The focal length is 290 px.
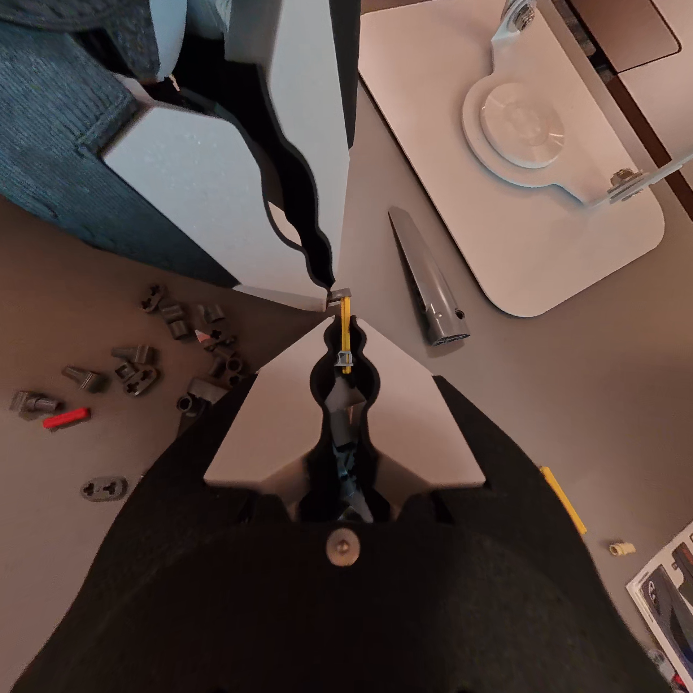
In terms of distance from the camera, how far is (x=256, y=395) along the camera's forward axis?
0.281 feet

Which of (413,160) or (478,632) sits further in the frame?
(413,160)

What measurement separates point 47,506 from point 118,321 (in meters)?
0.081

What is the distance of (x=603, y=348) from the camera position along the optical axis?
18.7 centimetres

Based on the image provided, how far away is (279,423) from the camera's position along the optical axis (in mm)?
77

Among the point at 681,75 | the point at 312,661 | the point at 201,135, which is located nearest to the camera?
the point at 312,661

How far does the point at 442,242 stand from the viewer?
17.9 cm

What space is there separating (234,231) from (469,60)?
24.1 centimetres

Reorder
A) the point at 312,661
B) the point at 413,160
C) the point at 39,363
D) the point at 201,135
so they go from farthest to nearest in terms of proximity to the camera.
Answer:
the point at 413,160
the point at 39,363
the point at 201,135
the point at 312,661

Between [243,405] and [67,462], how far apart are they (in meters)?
0.105

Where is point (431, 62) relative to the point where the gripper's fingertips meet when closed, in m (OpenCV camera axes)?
(0.057, -0.177, 0.044)

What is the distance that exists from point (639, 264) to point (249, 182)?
0.877ft

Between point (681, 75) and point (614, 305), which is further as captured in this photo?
point (681, 75)

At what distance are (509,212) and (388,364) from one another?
0.157 meters

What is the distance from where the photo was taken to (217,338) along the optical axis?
14.2 centimetres

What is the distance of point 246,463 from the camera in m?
0.067

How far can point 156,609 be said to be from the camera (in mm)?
42

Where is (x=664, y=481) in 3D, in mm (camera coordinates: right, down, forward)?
(195, 83, 178)

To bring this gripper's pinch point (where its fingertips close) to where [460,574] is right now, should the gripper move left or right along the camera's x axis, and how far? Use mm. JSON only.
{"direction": "right", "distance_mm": 18}

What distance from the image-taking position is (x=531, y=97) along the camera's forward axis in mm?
196

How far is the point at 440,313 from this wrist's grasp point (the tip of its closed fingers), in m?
0.050

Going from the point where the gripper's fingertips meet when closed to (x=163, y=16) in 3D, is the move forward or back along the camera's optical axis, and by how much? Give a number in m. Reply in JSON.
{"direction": "back", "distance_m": 0.097}

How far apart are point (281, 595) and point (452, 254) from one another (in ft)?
0.592

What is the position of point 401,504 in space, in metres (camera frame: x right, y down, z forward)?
(0.014, 0.039, 0.072)

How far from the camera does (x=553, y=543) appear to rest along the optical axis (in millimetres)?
54

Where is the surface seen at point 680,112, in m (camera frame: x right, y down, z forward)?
(0.279, -0.196, 0.243)

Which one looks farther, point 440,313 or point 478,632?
point 440,313
